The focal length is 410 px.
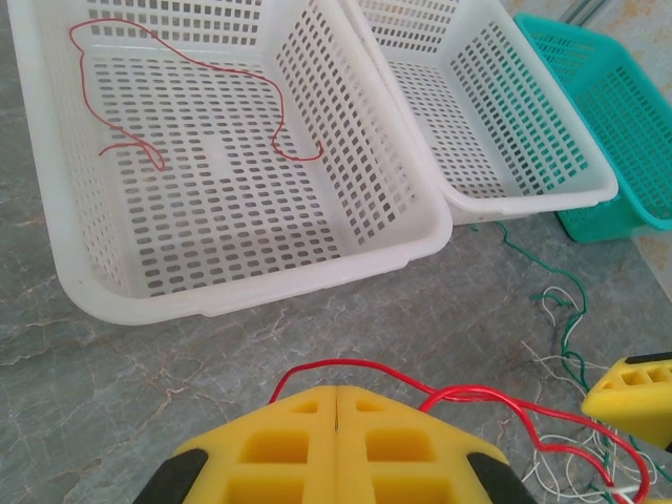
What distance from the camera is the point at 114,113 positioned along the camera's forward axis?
36.6 centimetres

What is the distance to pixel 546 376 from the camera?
42.4cm

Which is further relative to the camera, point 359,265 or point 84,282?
point 359,265

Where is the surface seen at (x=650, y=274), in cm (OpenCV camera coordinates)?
(45.7, 3.1, 58.4)

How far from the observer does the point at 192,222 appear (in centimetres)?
34.7

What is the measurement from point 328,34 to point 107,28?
20.9 cm

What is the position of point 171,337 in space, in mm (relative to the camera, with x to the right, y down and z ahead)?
(-118, 63, 305)

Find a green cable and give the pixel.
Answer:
[565, 336]

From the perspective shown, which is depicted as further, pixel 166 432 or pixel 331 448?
pixel 166 432

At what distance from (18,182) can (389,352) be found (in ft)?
1.08

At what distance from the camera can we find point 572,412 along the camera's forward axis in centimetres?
41.5

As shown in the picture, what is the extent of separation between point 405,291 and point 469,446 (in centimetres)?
34.4

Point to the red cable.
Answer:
(345, 362)

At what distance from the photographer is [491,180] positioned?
1.745 feet

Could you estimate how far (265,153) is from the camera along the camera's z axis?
16.12 inches

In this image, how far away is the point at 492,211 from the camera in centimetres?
35.2

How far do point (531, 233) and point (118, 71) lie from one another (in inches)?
19.65

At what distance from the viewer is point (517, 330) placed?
438mm

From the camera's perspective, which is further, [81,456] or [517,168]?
[517,168]
